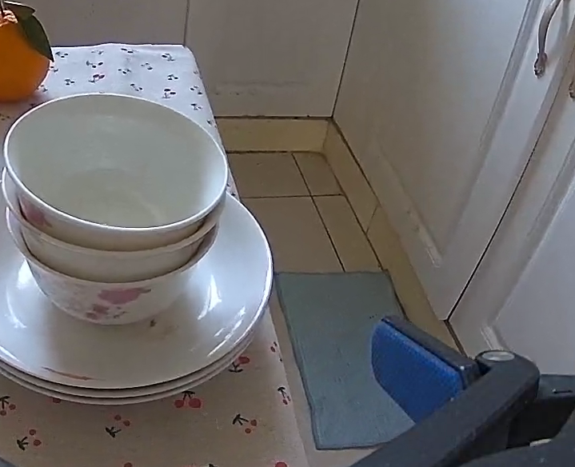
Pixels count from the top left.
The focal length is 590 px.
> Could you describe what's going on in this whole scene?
A stack of bowls with pink floral decoration sits on a pile of white plates, on a table covered with a small red-and-dark print cloth. An orange fruit with a leaf is partly visible at the upper left, and part of a gripper reaches in from the lower right. Beyond the table are a tiled floor with a grey-green mat and white cabinet-like panels.
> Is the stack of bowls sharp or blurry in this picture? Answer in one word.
Sharp
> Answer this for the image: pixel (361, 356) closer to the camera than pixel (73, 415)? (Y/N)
N.
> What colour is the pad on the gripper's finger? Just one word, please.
Blue
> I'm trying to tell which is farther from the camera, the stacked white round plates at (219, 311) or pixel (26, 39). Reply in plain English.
Pixel (26, 39) is more distant.
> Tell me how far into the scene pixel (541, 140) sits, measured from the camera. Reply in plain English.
The camera is 76.8 cm from pixel (541, 140).
